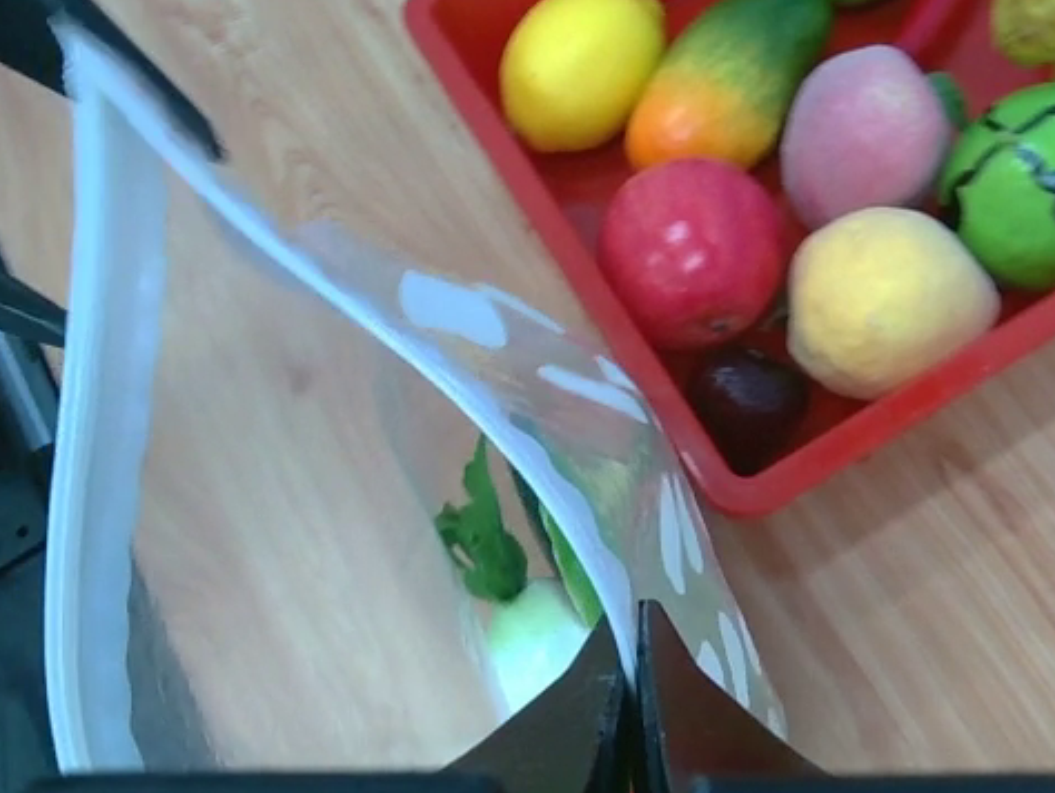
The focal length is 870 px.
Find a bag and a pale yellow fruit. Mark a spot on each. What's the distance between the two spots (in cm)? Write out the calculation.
Bag: at (254, 611), depth ≈ 41.5 cm
Pale yellow fruit: at (586, 50), depth ≈ 39.0 cm
Gap in the image plane ≈ 30.5 cm
Depth gap = 41.5 - 39.0 = 2.5 cm
Distance = √(gap in the image plane² + depth gap²) = √(30.5² + 2.5²) = 30.6 cm
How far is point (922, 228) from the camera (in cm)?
33.8
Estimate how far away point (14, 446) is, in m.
0.442
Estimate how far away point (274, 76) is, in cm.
48.4
